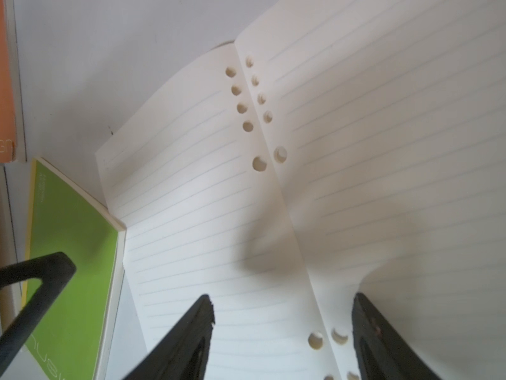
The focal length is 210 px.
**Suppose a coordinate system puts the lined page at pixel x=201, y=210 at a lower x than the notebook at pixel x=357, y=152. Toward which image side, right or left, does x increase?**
Right.

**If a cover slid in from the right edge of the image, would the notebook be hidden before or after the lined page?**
Before.

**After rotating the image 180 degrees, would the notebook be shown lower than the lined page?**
Yes.

